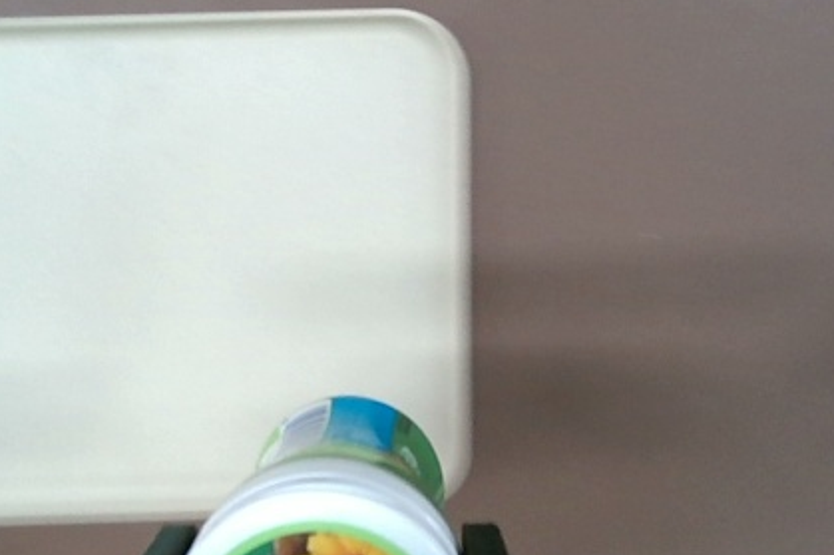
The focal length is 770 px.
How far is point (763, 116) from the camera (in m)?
0.405
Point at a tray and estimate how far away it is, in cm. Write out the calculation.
Position in the image: (54, 255)
Edge pixels: (96, 18), (107, 518)
Size in pixels = sqrt((107 - 96)^2 + (518 - 18)^2) = 500 px
Actual size: about 27.7 cm
Distance = focal length * actual size / size in pixels = 770 * 27.7 / 500 = 42.7 cm
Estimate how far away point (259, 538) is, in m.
0.128
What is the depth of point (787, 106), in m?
0.404
